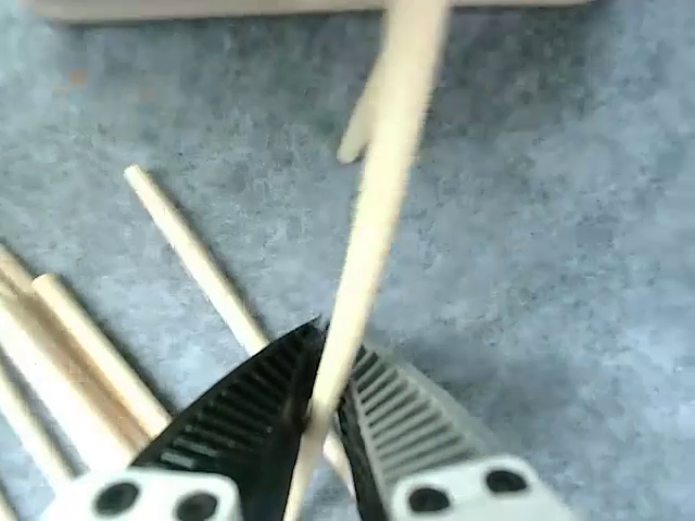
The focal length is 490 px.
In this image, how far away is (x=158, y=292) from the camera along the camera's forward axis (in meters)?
0.137

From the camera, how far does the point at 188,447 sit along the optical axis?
86 millimetres

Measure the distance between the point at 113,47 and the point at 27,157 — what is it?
0.125 ft

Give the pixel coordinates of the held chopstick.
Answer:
(380, 195)

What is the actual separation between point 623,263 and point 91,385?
5.94 inches

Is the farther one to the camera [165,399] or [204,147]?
[165,399]

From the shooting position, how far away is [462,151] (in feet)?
0.397

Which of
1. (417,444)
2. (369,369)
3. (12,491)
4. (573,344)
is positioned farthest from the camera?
(12,491)

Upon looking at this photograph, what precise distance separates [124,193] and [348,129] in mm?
62

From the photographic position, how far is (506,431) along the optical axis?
13.9 cm

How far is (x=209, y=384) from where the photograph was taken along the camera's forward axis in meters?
0.144

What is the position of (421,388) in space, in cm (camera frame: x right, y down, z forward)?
(1.5, 2.6, 10.1)

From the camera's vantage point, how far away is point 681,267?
4.88 inches

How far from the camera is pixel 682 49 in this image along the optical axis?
112 mm

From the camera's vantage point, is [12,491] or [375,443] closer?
[375,443]

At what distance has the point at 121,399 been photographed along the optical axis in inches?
5.74

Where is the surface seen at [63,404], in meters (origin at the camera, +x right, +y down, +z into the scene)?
(-0.083, 0.042, 0.144)

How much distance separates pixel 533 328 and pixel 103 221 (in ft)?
0.391
